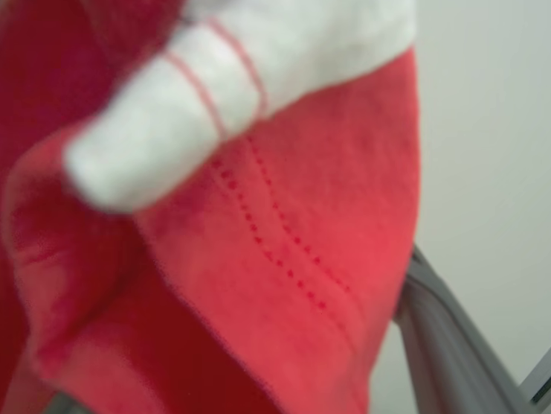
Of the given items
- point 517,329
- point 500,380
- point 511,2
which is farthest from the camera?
point 517,329

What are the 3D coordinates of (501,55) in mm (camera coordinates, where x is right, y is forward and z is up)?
(315, 474, 211)

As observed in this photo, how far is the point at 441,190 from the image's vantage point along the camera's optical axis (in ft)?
1.811

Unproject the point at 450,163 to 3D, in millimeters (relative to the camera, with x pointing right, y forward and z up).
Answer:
(268, 536, 66)

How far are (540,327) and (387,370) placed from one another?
0.872 ft

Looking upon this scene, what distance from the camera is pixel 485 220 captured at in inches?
21.08

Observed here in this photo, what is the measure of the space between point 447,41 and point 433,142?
0.147 metres

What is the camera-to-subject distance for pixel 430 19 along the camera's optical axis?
0.499 meters

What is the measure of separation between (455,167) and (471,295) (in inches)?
8.27

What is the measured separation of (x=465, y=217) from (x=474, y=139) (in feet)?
0.393

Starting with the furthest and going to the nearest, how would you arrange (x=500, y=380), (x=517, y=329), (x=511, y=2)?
1. (x=517, y=329)
2. (x=511, y=2)
3. (x=500, y=380)

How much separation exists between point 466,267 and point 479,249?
3.7cm

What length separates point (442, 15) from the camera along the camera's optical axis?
49.1 cm

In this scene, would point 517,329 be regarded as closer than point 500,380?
No

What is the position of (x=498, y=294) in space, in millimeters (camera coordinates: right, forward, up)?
(351, 553, -138)

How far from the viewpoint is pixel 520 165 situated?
19.62 inches

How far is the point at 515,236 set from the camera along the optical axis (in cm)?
52.3

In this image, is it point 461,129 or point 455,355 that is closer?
point 455,355

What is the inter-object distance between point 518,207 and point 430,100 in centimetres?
20.5

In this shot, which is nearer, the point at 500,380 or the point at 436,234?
the point at 500,380

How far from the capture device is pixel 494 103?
492 mm

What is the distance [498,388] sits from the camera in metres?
0.057

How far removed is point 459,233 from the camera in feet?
1.825
